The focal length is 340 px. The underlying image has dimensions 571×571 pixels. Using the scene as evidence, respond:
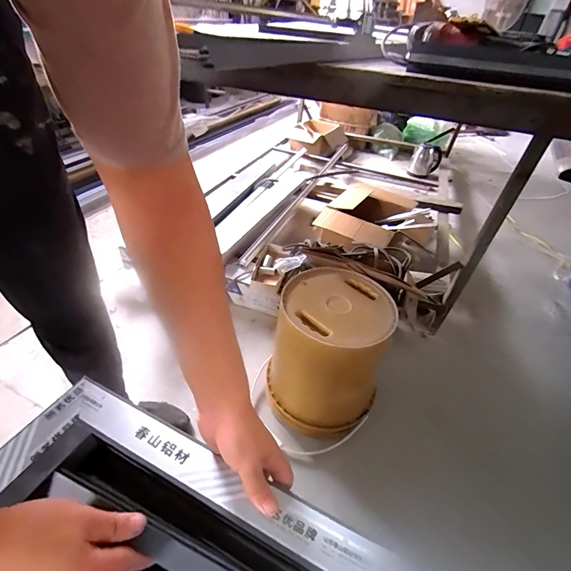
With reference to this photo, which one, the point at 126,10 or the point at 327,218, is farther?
the point at 327,218

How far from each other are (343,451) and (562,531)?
63.1cm

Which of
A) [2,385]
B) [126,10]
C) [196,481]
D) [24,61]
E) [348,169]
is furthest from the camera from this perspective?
[348,169]

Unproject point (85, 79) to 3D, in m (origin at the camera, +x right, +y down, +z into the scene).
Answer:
(-0.124, -0.127, 0.208)

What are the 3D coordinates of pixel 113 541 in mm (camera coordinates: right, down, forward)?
(-156, 231, 305)

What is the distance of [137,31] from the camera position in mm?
201

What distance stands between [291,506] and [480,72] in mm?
754

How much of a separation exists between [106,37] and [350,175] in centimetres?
212.1

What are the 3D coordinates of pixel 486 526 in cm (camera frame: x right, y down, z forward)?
(59.4, 71.2, 99.8)

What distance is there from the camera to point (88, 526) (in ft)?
0.94

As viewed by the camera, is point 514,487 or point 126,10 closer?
point 126,10

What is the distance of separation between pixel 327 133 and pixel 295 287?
86.48 inches

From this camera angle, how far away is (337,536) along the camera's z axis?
1.079 feet

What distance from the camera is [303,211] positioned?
1737 millimetres

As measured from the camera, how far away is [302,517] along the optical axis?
1.120 feet

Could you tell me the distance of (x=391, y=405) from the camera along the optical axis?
1.24 metres

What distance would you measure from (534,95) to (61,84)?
2.262 ft

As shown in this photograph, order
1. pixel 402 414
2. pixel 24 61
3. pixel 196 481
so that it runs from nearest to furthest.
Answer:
pixel 196 481 → pixel 24 61 → pixel 402 414

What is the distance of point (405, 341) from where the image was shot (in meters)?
1.25

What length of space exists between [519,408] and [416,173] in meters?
1.74

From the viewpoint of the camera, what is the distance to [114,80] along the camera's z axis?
0.691 ft

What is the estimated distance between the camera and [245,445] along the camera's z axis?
1.048 feet

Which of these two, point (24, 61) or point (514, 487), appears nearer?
point (24, 61)
